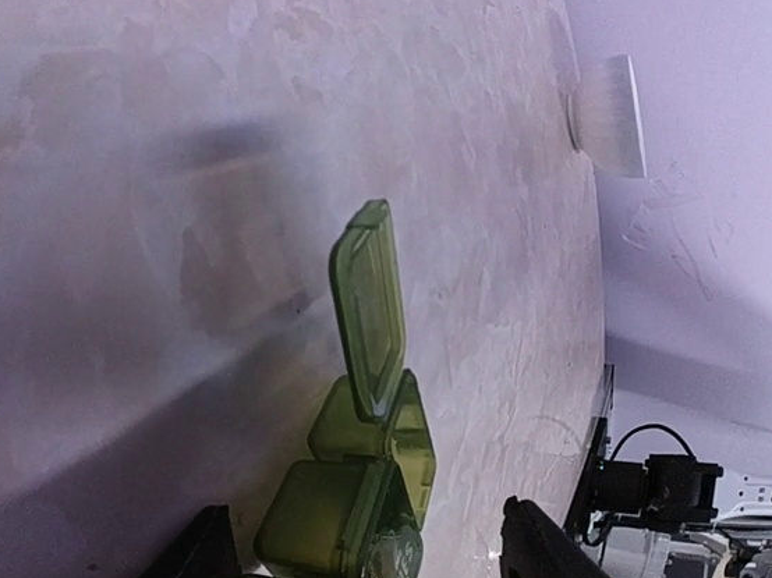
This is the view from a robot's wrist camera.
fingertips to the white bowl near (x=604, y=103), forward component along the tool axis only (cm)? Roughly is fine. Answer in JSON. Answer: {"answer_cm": 33}
